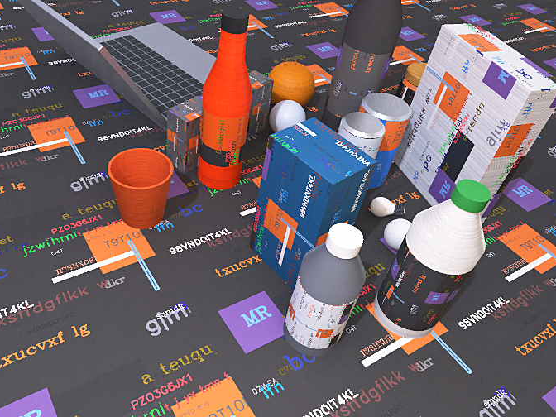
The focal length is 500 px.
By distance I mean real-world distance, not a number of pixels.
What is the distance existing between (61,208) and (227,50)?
28.1 centimetres

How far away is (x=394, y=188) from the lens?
73.7cm

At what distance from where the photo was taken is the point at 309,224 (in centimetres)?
50.3

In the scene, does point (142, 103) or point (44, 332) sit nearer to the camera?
point (44, 332)

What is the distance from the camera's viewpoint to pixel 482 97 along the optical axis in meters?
0.607

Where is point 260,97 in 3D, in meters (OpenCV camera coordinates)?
(-0.026, -0.164, 0.734)

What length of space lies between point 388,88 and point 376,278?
0.476 meters

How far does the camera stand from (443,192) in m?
0.692

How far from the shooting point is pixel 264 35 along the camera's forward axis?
1.042 metres

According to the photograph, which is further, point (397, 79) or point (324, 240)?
point (397, 79)

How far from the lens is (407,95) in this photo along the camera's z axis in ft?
2.479

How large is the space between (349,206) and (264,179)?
3.67 inches

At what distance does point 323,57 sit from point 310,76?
0.221m

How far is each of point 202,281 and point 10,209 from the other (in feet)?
0.841

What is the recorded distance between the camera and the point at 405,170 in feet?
2.493

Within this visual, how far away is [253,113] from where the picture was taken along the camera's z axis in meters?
0.744

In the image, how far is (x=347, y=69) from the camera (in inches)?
28.64

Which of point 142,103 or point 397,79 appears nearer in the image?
point 142,103

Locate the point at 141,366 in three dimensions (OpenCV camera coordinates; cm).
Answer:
(-13.2, 15.2, 47.4)

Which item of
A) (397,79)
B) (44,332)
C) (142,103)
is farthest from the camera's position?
(397,79)

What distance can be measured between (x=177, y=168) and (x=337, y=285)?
341mm

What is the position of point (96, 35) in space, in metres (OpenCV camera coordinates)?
(-0.349, -0.332, 0.937)

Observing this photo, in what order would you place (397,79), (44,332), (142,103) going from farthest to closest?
(397,79) > (142,103) > (44,332)
